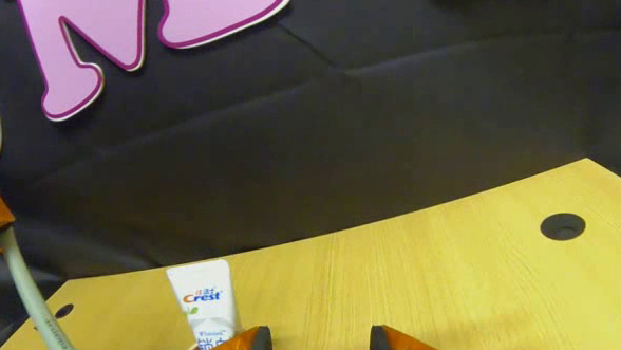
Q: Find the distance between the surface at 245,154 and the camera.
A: approximately 44.7cm
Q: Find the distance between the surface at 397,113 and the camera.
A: approximately 40.2cm
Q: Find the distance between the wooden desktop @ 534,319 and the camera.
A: approximately 21.5cm
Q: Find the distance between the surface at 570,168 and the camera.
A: approximately 40.0cm
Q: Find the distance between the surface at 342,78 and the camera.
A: approximately 38.1cm
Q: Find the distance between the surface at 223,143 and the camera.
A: approximately 43.6cm
